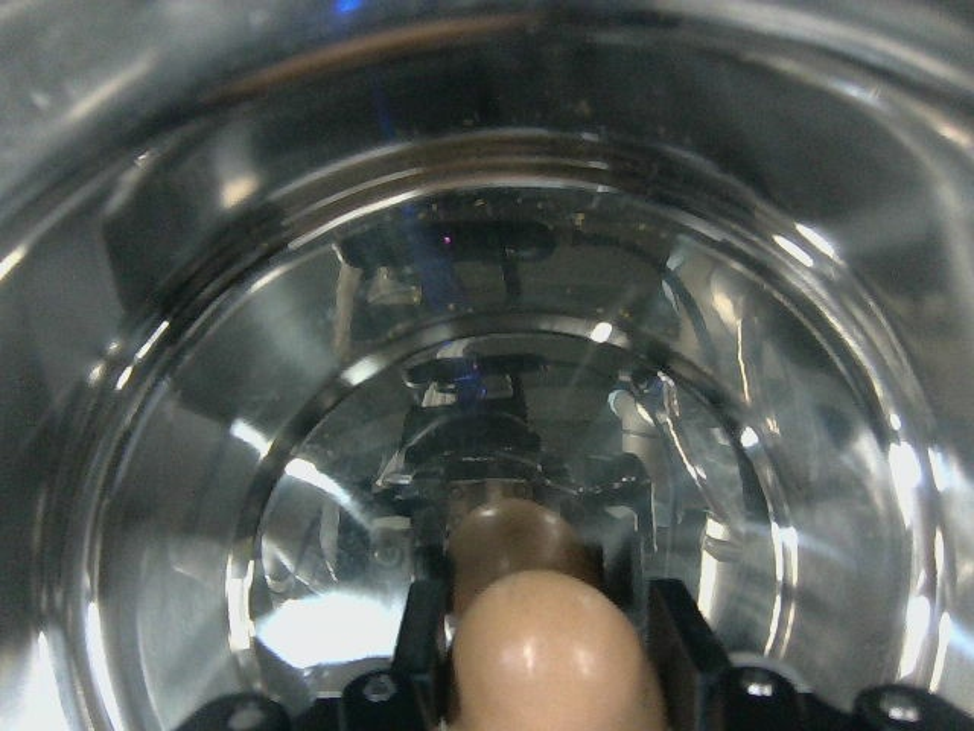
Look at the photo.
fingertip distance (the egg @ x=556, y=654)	3.6cm.
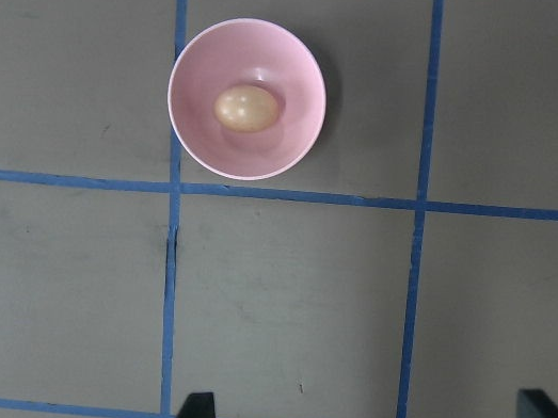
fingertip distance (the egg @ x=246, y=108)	33.2cm.
